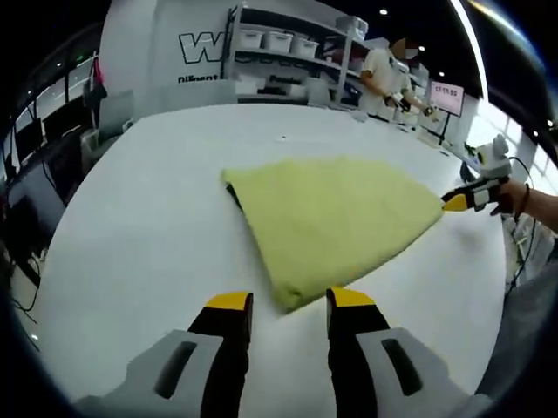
- the white table at pixel (148, 226) depth (from camera): 16.5 centimeters
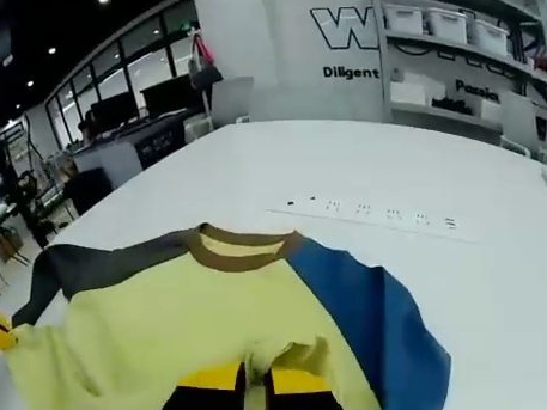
- the collar at pixel (242, 248) depth (from camera): 27.6 centimeters
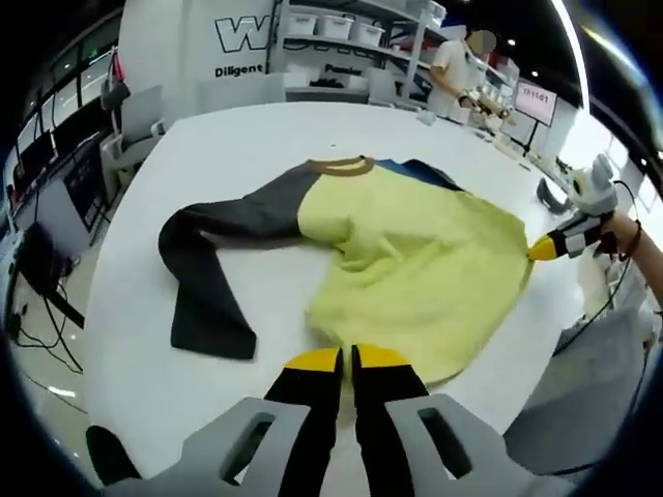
- the spot at (479, 148) depth (from camera): 82.3 centimeters
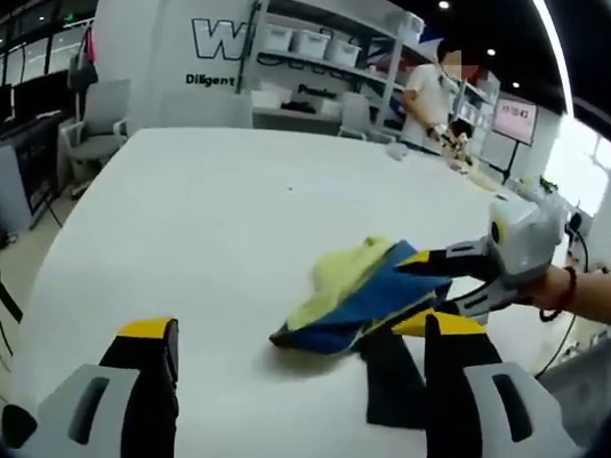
- the white bench at pixel (201, 211) depth (from camera): 40.3 centimeters
